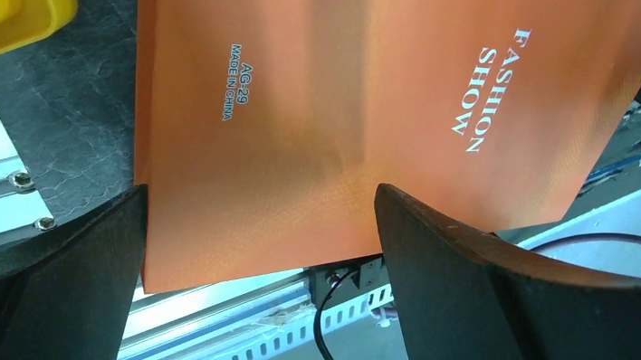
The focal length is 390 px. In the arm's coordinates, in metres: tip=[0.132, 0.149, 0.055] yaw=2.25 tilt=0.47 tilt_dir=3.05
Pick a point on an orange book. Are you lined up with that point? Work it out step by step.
Orange book: pixel (413, 57)
Spot straight below the gripper: (257, 181)
Gap right in the image ≈ 0.065 m
Gap up in the image ≈ 0.043 m
Image right, in the arm's axes = (cos(yaw), sin(yaw)) = (cos(2.25), sin(2.25)) = (-0.628, 0.778)
Image up, in the arm's axes = (-sin(yaw), cos(yaw)) = (-0.778, -0.628)
Move = gap right × image right + gap up × image up = 0.065 × (-0.628, 0.778) + 0.043 × (-0.778, -0.628) = (-0.074, 0.024) m
New position = tip + move = (0.132, 0.149) + (-0.074, 0.024) = (0.058, 0.173) m
Distance to move = √((-0.074)² + 0.024²) = 0.078 m
Lined up (within 0.02 m)? 0.078 ≥ 0.02, so no
